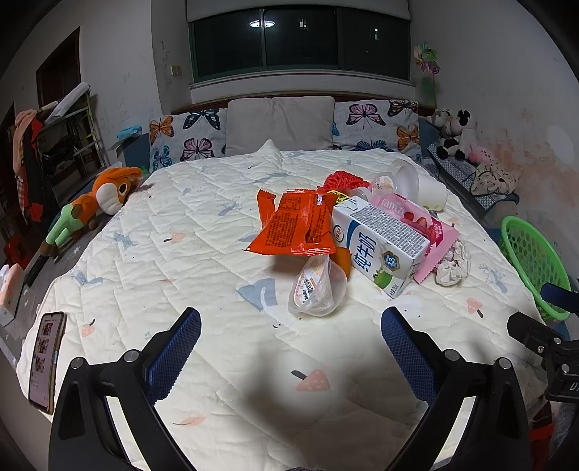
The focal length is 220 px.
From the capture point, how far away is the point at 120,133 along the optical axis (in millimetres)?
1133

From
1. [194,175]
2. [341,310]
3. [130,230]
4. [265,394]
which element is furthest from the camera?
[194,175]

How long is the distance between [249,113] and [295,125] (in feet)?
0.837

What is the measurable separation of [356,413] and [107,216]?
23.39 inches

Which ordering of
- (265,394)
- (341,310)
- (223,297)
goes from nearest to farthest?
(265,394)
(341,310)
(223,297)

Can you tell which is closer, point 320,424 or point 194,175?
point 320,424

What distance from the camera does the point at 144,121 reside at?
1166mm

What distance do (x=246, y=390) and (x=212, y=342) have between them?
0.194 ft

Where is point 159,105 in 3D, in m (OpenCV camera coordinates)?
(-0.890, -0.973, 1.117)

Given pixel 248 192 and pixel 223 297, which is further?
pixel 248 192

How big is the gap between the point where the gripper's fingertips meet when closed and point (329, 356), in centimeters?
8.8

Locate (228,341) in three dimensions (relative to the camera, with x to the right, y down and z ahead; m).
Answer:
(-0.058, 0.091, 0.196)

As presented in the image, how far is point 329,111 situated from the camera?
1007mm

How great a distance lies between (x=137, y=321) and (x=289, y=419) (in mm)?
198

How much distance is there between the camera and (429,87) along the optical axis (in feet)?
3.912

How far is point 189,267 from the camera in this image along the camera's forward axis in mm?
275

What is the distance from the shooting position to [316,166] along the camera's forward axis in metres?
0.480

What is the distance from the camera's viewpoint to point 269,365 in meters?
0.177

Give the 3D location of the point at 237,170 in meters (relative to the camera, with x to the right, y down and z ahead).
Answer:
(-0.120, -0.177, 0.493)

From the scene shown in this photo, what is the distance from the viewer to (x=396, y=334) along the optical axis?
9.1 centimetres

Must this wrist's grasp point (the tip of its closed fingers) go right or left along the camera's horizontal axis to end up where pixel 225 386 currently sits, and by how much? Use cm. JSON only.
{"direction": "left", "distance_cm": 5.5}

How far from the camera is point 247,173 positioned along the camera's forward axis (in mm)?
471

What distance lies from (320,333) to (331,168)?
0.386 metres

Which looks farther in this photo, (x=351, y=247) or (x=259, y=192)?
(x=259, y=192)

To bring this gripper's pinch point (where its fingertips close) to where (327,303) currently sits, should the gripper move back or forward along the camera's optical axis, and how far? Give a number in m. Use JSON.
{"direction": "forward", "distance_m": 0.055}

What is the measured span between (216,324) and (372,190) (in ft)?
1.021

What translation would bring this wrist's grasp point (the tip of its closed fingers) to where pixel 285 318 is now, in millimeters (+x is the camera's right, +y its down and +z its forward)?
(-3, 37, 82)
